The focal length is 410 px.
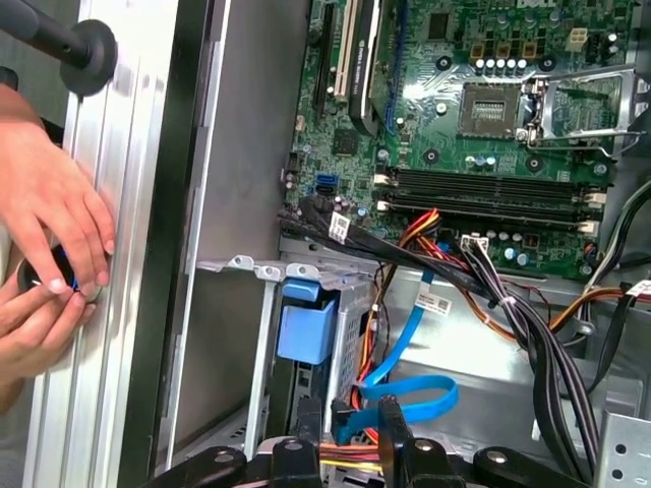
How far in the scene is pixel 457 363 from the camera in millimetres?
325

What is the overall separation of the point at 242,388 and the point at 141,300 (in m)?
0.15

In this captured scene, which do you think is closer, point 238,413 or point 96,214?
point 238,413

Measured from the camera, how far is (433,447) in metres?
0.11

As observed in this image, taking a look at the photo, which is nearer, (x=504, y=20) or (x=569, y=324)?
(x=569, y=324)

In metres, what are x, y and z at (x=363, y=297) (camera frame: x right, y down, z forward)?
(0.025, 0.031, 0.255)

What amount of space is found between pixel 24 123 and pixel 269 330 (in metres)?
0.43

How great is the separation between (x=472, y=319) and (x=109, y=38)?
0.47 meters

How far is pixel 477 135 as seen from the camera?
30.6cm

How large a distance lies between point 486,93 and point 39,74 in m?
1.61

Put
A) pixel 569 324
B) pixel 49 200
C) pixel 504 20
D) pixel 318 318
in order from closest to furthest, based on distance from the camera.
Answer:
1. pixel 318 318
2. pixel 569 324
3. pixel 504 20
4. pixel 49 200

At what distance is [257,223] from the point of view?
1.035 feet

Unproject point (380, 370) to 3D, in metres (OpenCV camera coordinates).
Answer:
(0.037, 0.078, 0.258)

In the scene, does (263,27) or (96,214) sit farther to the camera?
(96,214)

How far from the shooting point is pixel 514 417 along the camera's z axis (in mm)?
312

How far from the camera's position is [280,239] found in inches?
14.12

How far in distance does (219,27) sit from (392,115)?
159mm

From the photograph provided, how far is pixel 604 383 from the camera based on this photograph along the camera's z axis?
22.8 cm

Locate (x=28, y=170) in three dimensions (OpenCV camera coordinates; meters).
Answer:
(-0.298, -0.079, 0.405)

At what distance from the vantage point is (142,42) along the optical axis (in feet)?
1.40

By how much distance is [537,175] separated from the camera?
11.62 inches

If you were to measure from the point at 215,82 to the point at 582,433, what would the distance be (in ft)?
0.84

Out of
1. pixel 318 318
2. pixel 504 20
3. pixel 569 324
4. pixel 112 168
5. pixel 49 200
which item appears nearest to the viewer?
pixel 318 318
